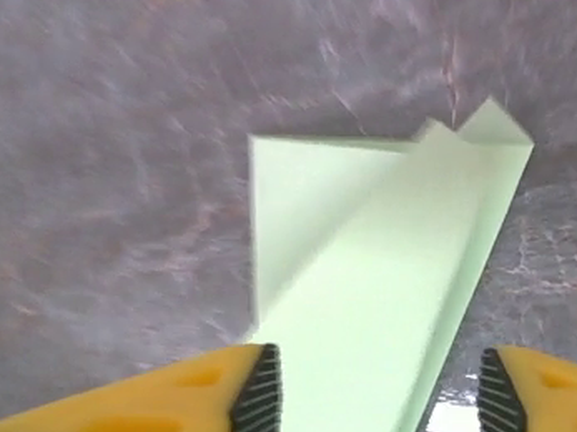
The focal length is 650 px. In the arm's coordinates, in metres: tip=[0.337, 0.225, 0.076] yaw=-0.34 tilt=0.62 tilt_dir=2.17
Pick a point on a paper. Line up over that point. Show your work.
Paper: at (374, 230)
Spot straight below the gripper: (519, 257)
Offset right in the picture ≈ -0.038 m
Offset up in the picture ≈ 0.002 m
Picture right, in the arm's axes = (cos(yaw), sin(yaw)) = (cos(-0.34), sin(-0.34)) = (0.943, -0.333)
Picture up, in the arm's axes = (-sin(yaw), cos(yaw)) = (0.333, 0.943)
Move = offset right × picture right + offset up × picture up = -0.038 × (0.943, -0.333) + 0.002 × (0.333, 0.943) = (-0.035, 0.015) m
Goal = tip + move = (0.337, 0.225) + (-0.035, 0.015) = (0.302, 0.240) m
Distance to move = √((-0.035)² + 0.015²) = 0.038 m
Already lined up (within 0.02 m)? 0.038 ≥ 0.02, so no
